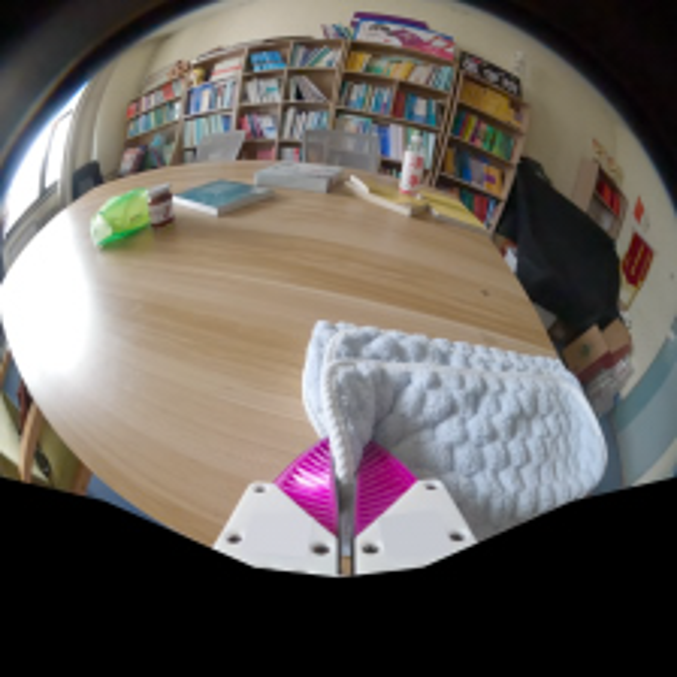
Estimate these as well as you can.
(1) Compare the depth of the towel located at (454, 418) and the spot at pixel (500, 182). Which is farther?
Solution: the spot at pixel (500, 182)
